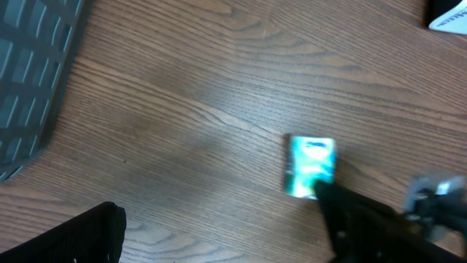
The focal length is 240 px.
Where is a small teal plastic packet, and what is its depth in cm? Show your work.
Position in the image: (311, 150)
Edges: (307, 198), (313, 137)
Size in the image = √((313 - 307)² + (198 - 137)²) = 61 px
Real size ≈ 7.6 cm
Distance from the camera = focal length × real size / size in the image = 240 × 7.6 / 61 = 29.9 cm
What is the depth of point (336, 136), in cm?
31.3
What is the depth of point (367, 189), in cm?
32.2
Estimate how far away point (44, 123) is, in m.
0.231
